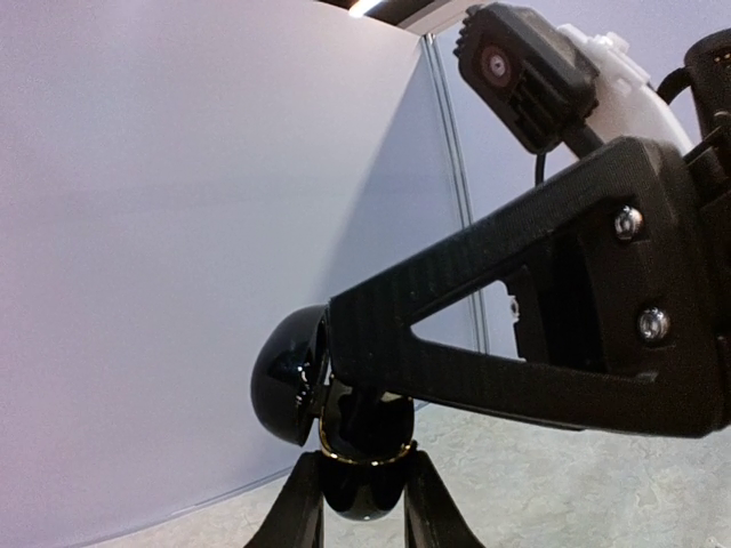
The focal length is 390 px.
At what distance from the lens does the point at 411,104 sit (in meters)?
0.909

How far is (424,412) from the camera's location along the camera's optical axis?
779 mm

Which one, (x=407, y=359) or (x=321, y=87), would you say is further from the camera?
(x=321, y=87)

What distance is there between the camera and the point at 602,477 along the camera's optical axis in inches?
16.56

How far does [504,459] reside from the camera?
1.776ft

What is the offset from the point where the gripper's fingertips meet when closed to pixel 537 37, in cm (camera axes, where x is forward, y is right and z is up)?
(0.6, 5.4, 12.5)

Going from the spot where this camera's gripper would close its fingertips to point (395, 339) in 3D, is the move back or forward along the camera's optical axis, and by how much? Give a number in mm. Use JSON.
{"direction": "back", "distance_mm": 21}

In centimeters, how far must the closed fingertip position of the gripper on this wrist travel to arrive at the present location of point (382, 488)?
1.2

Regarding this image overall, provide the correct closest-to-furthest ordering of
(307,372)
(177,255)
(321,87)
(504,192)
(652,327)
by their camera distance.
(652,327)
(307,372)
(177,255)
(321,87)
(504,192)

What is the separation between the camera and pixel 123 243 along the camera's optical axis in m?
0.507

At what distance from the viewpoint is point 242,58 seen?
2.074 ft

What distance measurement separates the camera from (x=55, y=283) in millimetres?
439

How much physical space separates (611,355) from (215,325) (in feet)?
1.969

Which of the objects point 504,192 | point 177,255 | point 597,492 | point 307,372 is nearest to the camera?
point 307,372

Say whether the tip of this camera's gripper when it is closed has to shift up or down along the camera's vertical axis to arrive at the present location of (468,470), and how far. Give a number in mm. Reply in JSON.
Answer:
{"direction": "down", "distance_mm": 263}

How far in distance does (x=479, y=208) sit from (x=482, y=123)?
21.9cm

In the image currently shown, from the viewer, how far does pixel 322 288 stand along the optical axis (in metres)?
0.722

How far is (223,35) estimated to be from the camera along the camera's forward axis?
23.82 inches

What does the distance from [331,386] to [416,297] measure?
0.030 m

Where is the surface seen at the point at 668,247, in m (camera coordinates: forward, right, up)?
(0.060, 0.060, 0.004)

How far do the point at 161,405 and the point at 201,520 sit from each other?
0.623 feet

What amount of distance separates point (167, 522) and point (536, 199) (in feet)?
2.175

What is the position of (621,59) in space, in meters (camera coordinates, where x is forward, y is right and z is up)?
(0.092, 0.083, 0.066)

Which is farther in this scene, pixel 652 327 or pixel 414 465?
pixel 414 465

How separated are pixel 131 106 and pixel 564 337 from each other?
2.148 ft

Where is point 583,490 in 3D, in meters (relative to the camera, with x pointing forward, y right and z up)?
(0.410, 0.300, -0.301)

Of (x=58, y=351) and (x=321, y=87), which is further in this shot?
(x=321, y=87)
